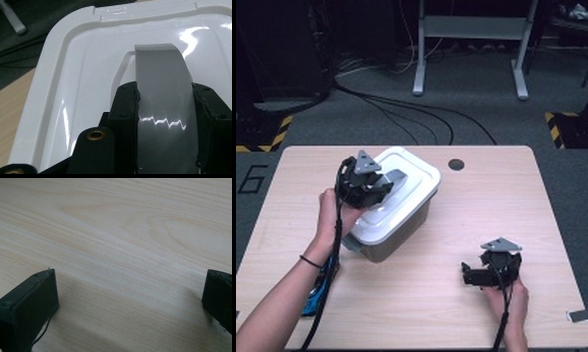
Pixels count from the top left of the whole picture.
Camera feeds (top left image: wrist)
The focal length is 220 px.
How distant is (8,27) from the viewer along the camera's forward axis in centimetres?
176.1

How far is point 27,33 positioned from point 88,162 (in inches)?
69.28

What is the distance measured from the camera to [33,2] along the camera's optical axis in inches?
74.78

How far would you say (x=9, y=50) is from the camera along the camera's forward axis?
157.9cm

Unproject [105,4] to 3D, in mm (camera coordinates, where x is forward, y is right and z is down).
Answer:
(1639, -72, -599)

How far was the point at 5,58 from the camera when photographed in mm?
1540

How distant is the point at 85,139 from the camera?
7.1 cm

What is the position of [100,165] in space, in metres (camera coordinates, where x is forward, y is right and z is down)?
(0.060, -0.004, 0.021)

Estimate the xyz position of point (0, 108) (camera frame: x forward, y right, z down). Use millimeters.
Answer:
(381, -184, 35)

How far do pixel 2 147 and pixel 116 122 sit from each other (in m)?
0.31

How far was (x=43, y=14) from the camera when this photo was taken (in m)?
1.75

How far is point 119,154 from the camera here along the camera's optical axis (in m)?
0.08

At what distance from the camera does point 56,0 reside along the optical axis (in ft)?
6.03

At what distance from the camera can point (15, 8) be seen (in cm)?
190.0
